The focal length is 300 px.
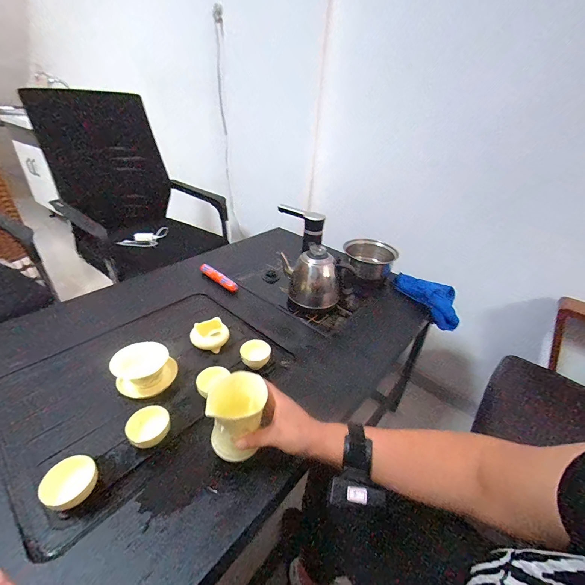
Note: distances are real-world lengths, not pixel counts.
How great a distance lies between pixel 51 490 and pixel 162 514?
14.0cm

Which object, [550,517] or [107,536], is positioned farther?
[107,536]

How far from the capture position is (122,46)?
187.7 centimetres

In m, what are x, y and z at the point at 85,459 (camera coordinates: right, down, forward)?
(-0.286, 0.232, 0.415)

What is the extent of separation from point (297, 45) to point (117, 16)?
4.320 ft

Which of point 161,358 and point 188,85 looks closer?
point 161,358

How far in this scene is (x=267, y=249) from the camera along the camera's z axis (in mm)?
1122

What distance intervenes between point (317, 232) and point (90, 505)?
0.702 m

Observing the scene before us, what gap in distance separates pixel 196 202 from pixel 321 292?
106.6cm

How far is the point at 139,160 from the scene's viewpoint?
141.9 cm

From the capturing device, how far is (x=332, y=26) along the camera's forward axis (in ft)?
3.248

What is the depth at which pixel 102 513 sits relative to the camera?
0.401 metres

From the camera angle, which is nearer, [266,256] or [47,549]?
[47,549]

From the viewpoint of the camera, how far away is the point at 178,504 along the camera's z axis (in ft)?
1.348

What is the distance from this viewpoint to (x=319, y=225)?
80.9cm

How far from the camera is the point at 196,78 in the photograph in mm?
1765

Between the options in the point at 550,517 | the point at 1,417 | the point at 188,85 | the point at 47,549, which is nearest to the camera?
the point at 550,517

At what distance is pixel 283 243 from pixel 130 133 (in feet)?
2.946

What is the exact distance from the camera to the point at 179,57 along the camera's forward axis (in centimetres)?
169.2

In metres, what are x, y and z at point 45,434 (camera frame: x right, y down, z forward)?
(-0.433, 0.248, 0.526)

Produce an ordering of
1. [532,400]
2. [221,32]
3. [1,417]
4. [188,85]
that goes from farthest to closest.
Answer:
[188,85] > [221,32] > [532,400] > [1,417]

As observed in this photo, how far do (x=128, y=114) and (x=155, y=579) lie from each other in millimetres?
1577

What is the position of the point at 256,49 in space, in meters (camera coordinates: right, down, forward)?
(-0.155, -1.048, 1.292)
